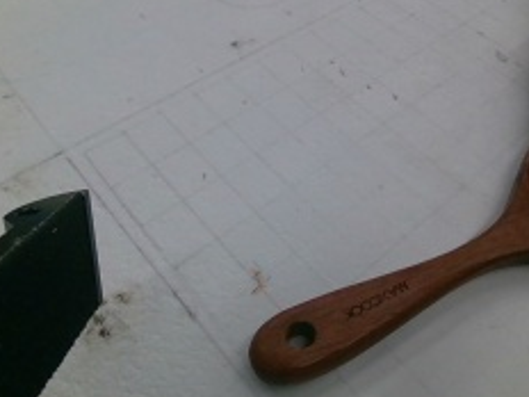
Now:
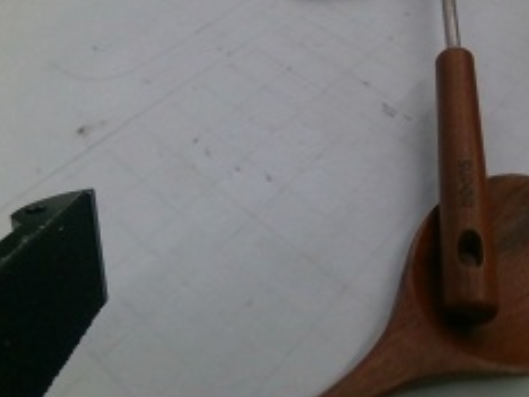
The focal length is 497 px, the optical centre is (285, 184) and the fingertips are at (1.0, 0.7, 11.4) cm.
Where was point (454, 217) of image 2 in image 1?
out of view
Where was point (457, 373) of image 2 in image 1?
out of view
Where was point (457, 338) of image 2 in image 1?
out of view
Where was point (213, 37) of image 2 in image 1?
out of view
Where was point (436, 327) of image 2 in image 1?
out of view
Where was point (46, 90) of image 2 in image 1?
[204, 11]
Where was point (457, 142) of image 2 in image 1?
out of view
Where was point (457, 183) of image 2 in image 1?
out of view
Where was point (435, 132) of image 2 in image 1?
out of view
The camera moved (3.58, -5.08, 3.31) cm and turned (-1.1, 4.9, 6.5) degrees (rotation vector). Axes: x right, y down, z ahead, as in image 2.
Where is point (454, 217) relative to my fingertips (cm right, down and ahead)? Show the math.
In image 1: out of view, so can't triangulate
Depth ≈ 17.9 cm
Right of the camera = (x - centre x) × depth / focal length = (454 - 285) × 17.9 / 497 = 6.1 cm
Down from the camera = (y - centre y) × depth / focal length = (217 - 184) × 17.9 / 497 = 1.2 cm
From the fingertips = (right, down, depth) - fingertips = (6.1, 1.2, 17.9) - (1.0, 0.7, 11.4) = (5.1, 0.5, 6.5) cm
Would closing now pinch that exact spot? no
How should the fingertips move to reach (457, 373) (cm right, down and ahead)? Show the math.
In image 1: out of view, so can't triangulate
Depth ≈ 16.2 cm
Right of the camera = (x - centre x) × depth / focal length = (457 - 285) × 16.2 / 497 = 5.6 cm
Down from the camera = (y - centre y) × depth / focal length = (373 - 184) × 16.2 / 497 = 6.2 cm
From the fingertips = (right, down, depth) - fingertips = (5.6, 6.2, 16.2) - (1.0, 0.7, 11.4) = (4.6, 5.5, 4.8) cm
Would closing now pinch that exact spot? no
